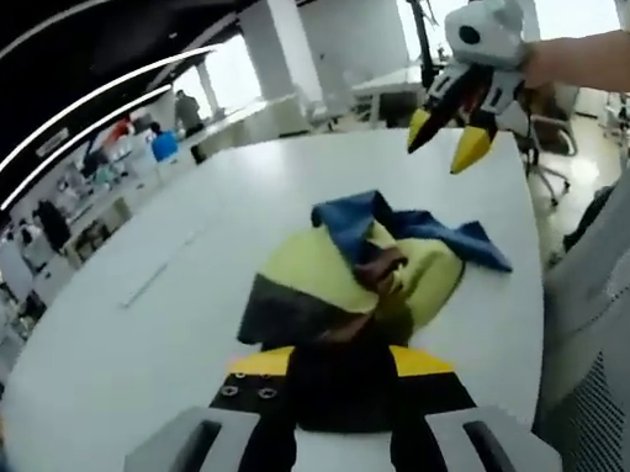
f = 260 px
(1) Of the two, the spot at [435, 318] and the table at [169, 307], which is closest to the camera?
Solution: The spot at [435, 318]
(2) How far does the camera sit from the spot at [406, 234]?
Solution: 11.5 inches
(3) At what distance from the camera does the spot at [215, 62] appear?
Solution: 176.2 inches
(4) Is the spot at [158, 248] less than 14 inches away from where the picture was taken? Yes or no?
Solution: No
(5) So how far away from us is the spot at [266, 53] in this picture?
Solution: 142.8 inches
